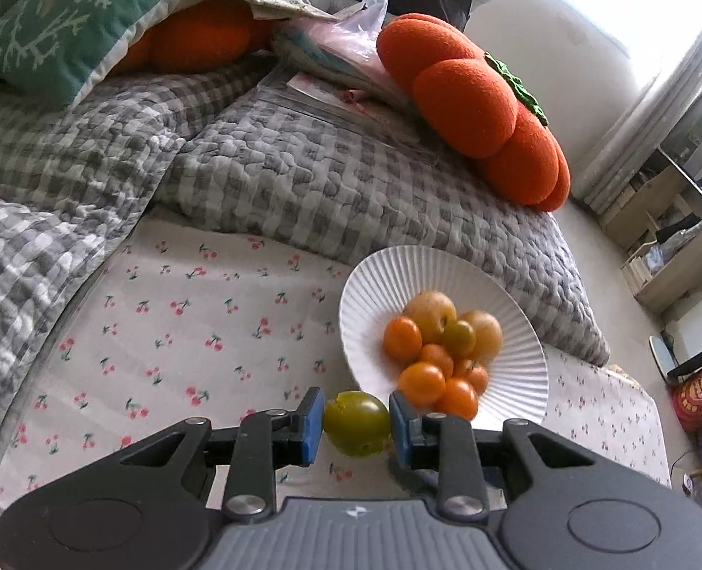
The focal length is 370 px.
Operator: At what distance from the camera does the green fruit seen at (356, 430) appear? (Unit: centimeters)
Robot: Looks like 13 centimeters.
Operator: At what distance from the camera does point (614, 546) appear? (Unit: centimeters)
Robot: Looks like 4 centimeters.
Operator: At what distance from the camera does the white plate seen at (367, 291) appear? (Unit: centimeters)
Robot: Looks like 31 centimeters.
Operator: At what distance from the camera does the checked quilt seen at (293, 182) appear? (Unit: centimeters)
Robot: Looks like 33 centimeters.
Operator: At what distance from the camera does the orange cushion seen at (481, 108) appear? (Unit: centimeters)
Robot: Looks like 36 centimeters.
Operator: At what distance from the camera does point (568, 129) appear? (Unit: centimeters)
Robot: Looks like 190 centimeters.
